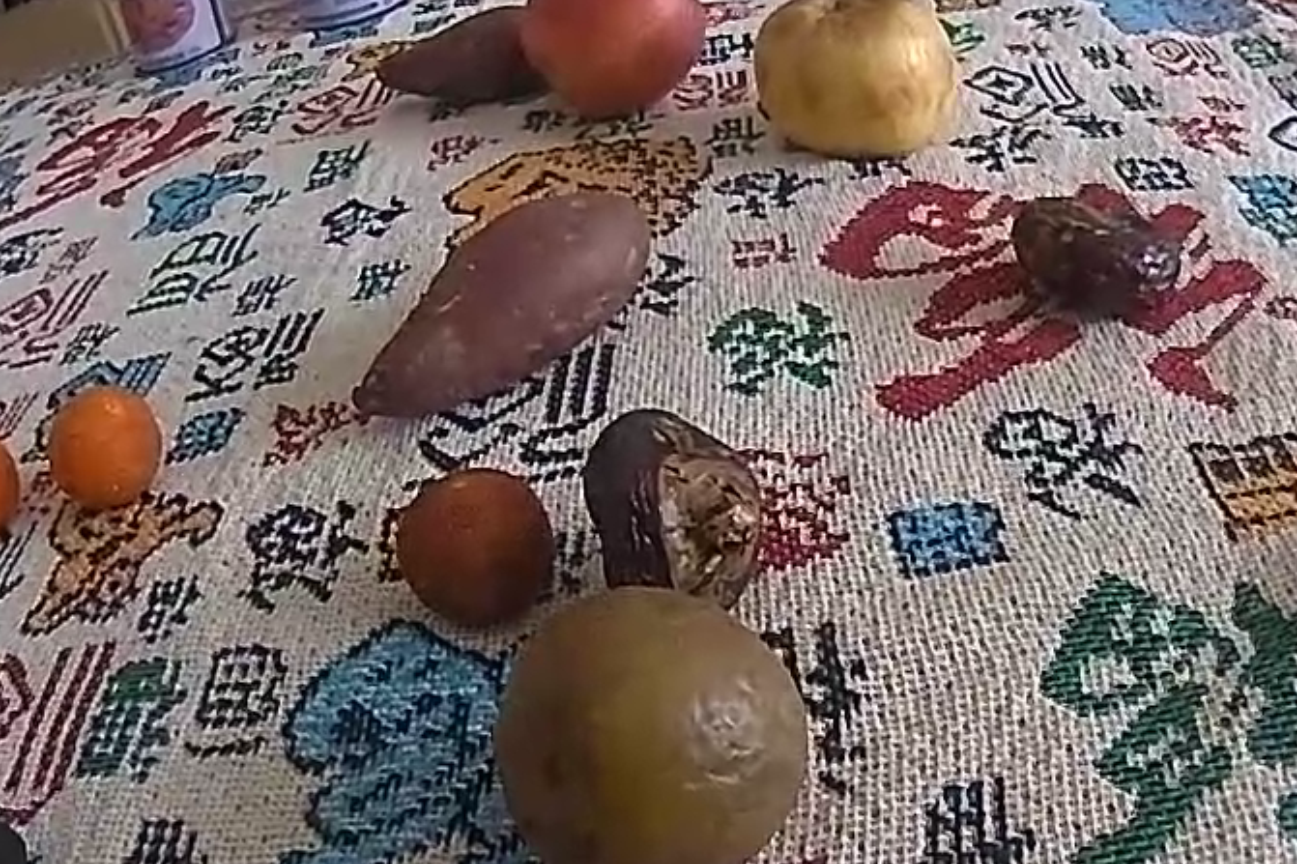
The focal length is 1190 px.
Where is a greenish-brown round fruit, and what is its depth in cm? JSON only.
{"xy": [652, 731], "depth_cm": 16.7}
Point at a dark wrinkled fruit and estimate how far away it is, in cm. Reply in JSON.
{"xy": [673, 503], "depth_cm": 21.3}
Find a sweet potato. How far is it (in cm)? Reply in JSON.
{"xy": [546, 267], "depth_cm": 28.5}
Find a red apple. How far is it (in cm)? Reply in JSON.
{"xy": [609, 31], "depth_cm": 38.7}
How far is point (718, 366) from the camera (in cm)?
29.9
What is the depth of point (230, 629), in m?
0.24
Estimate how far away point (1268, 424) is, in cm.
26.8
